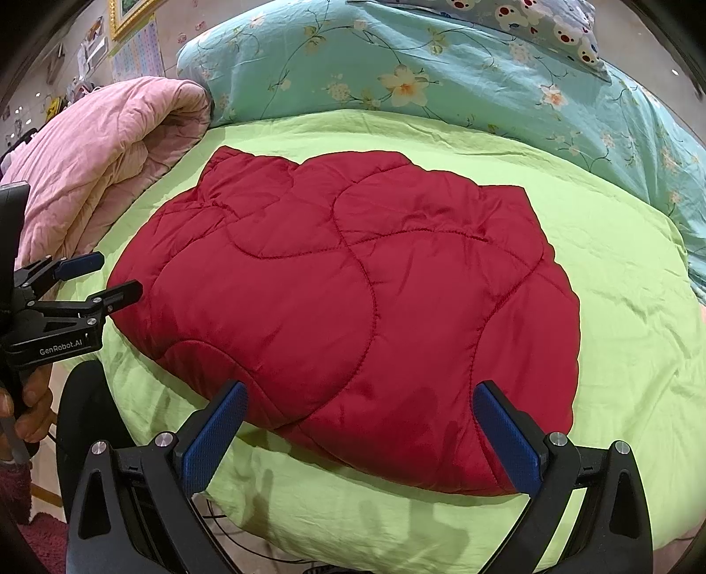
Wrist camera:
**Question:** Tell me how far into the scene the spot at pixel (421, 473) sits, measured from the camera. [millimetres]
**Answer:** Looks like 129 mm.

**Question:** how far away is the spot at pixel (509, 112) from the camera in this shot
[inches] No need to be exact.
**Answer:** 15 in.

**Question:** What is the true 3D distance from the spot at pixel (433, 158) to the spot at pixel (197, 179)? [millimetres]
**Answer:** Just about 512 mm.

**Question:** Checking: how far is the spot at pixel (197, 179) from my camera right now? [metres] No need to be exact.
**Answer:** Its depth is about 0.49 m.

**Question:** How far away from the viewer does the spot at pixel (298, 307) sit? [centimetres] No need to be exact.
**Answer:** Close to 16 cm.

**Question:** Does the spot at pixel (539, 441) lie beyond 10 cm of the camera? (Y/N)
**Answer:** N.

